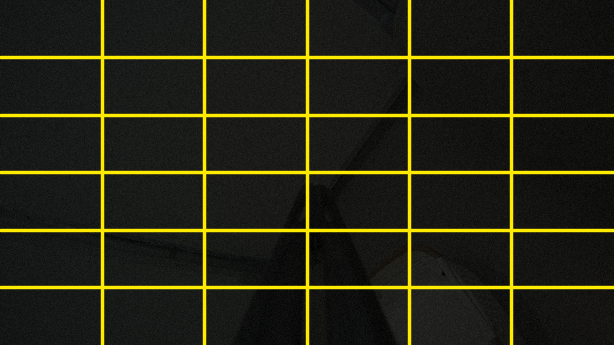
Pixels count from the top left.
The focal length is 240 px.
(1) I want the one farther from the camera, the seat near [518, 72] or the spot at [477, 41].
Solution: spot at [477, 41]
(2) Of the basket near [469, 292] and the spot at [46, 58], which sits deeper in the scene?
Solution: spot at [46, 58]
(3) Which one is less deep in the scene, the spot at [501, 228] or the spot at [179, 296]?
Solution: spot at [501, 228]
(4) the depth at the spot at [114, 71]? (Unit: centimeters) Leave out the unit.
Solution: 53.9
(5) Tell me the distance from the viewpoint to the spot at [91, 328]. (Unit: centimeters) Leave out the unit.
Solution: 53.8
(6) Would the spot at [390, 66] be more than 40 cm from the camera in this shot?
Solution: Yes.
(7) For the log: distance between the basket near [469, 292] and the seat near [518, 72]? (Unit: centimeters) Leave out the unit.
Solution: 27.3
